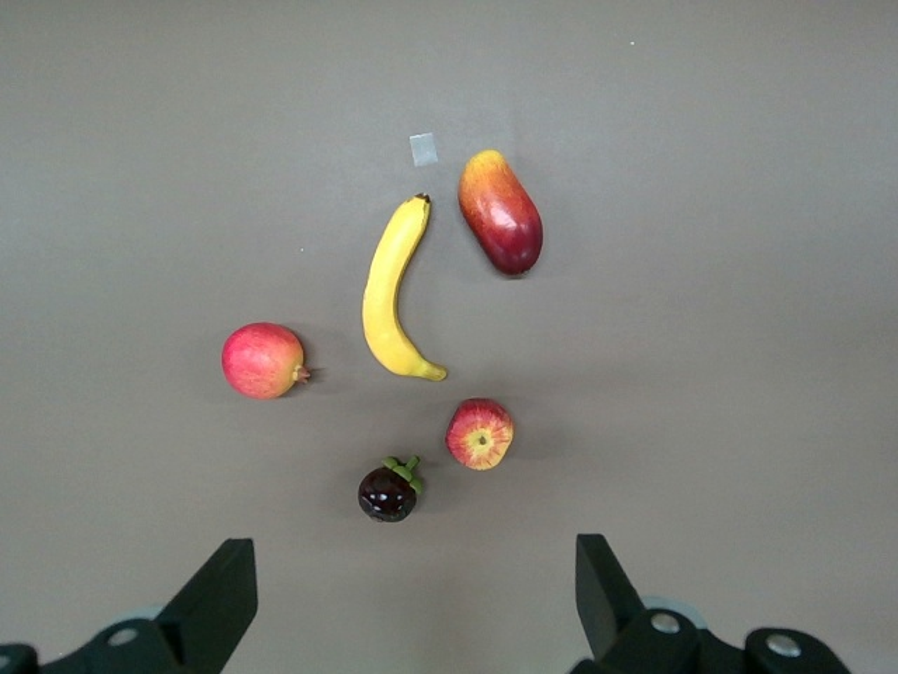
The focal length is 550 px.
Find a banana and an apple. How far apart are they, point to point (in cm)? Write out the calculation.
Banana: pixel (387, 340), depth ≈ 54.9 cm
Apple: pixel (481, 428), depth ≈ 53.1 cm
Difference across the image ≈ 12.7 cm
Depth difference = 54.9 − 53.1 = 1.8 cm
Total distance = √(difference across the image² + depth difference²) = √(12.7² + 1.8²) = 12.8 cm
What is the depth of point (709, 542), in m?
0.609
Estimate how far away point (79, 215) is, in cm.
56.5
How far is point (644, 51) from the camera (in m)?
0.528
